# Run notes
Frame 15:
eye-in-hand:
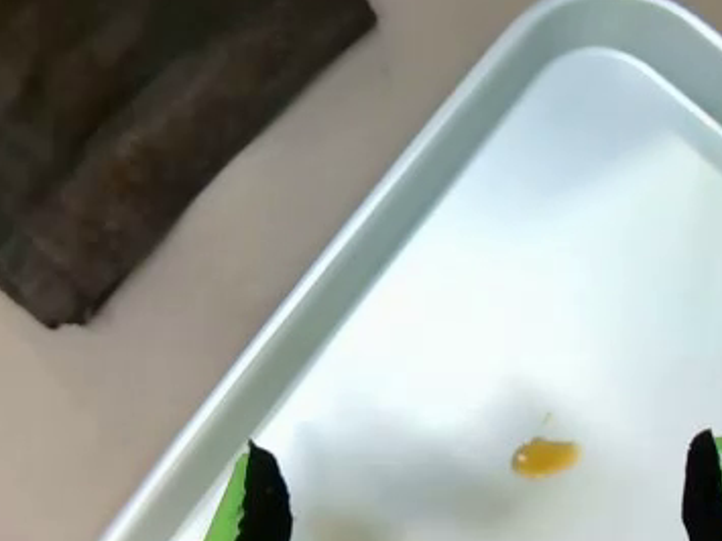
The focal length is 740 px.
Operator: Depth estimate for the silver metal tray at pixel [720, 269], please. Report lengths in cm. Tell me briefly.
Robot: Somewhere near 25.4 centimetres.
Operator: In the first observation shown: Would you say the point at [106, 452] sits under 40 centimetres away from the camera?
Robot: Yep.
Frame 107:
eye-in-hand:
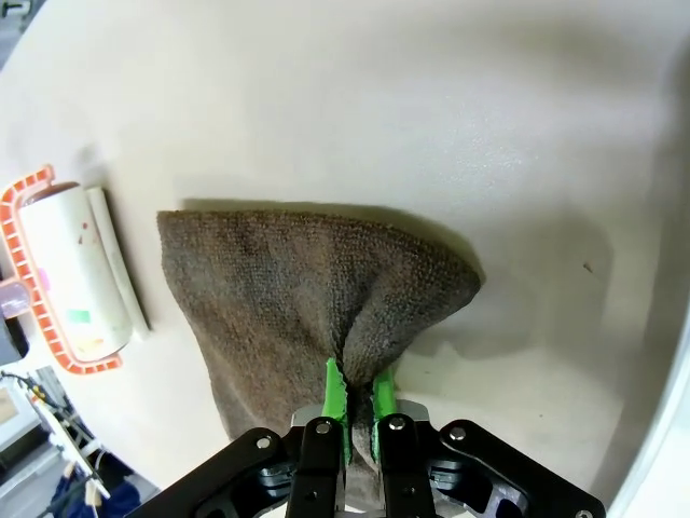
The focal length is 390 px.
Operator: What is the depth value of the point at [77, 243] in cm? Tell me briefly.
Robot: Approximately 19.1 centimetres.
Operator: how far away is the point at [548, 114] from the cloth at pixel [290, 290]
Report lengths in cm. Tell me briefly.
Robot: roughly 10.7 centimetres
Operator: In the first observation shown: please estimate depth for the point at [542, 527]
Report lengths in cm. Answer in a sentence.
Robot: It's about 24.1 centimetres away.
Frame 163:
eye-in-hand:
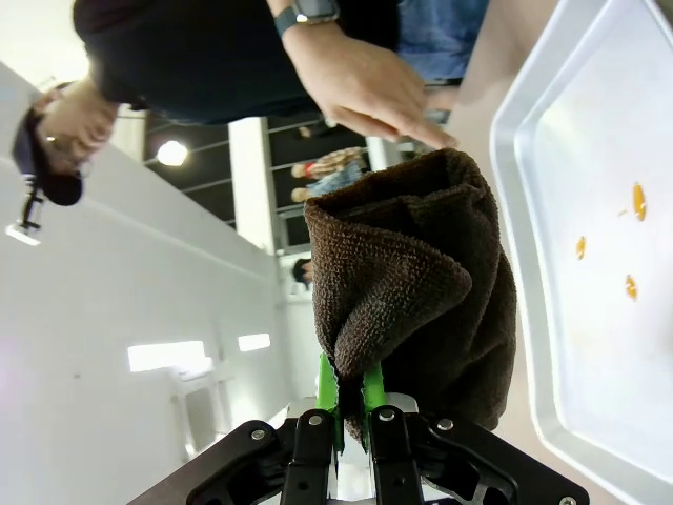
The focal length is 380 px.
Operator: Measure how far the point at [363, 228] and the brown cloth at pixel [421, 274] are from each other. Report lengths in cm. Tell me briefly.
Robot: Approximately 2.3 centimetres.
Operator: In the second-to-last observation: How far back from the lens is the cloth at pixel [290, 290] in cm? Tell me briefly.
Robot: About 14.8 centimetres.
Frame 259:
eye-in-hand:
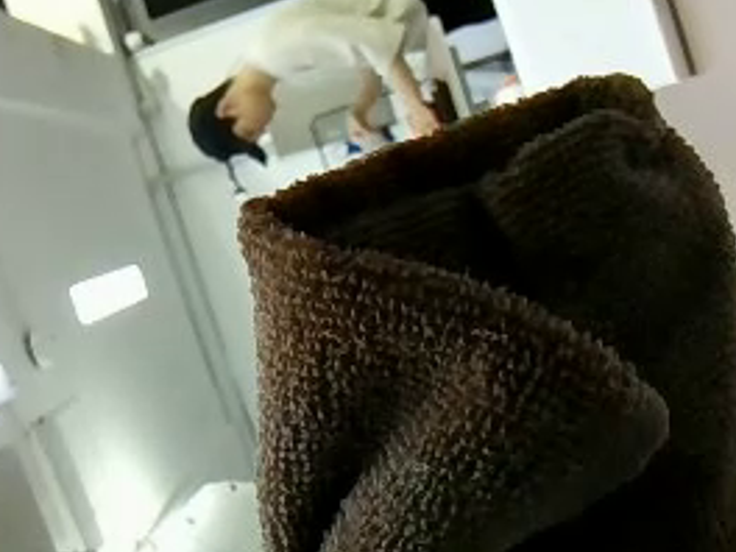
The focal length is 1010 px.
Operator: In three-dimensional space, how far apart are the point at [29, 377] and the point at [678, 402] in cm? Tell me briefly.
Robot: Around 377.7 centimetres.
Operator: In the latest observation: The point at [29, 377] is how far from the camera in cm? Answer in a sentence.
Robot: It's roughly 366.0 centimetres from the lens.
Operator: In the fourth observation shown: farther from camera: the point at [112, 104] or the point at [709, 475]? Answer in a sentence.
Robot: It would be the point at [112, 104].
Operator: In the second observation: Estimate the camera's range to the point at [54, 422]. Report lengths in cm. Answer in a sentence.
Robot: Its depth is about 164.0 centimetres.
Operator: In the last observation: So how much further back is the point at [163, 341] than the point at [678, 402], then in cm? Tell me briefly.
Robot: About 510.1 centimetres.
